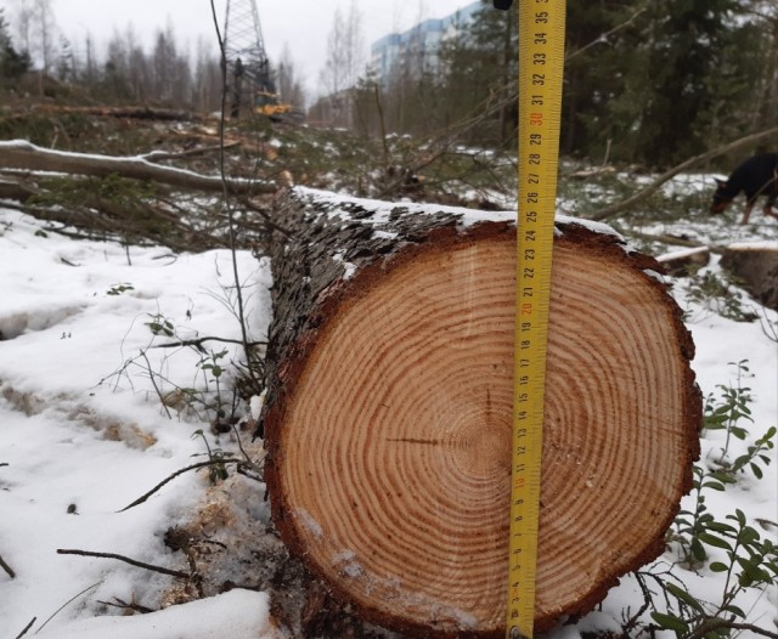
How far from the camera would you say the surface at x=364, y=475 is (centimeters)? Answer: approx. 36.4 centimeters
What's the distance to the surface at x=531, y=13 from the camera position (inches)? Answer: approx. 14.0 inches
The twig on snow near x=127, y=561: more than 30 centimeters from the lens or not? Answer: yes
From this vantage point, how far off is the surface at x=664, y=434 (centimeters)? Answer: approx. 37.1 centimeters
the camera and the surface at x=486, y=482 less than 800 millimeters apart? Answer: yes
